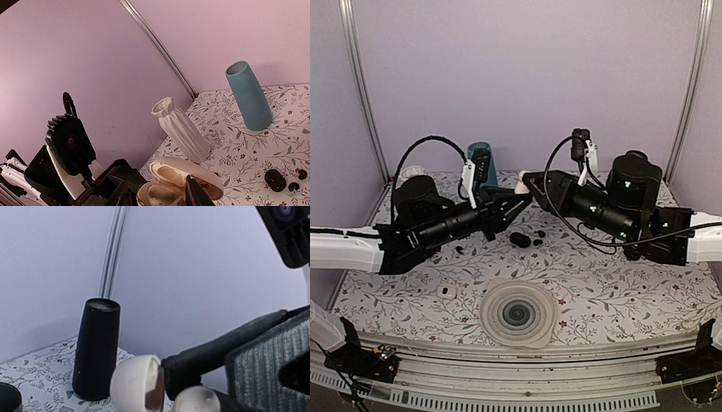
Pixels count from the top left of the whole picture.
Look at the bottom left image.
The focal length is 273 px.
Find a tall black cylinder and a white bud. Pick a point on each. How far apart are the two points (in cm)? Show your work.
Tall black cylinder: pixel (96, 348), depth: about 51.9 cm
White bud: pixel (196, 402), depth: about 7.9 cm
Gap across the image: about 18.3 cm
Depth gap = 51.9 - 7.9 = 44.0 cm
Straight-line distance = sqrt(gap across the image^2 + depth gap^2) = sqrt(18.3^2 + 44.0^2) = 47.7 cm
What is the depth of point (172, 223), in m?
0.722
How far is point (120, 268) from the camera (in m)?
0.830
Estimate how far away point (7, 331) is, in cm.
56.5
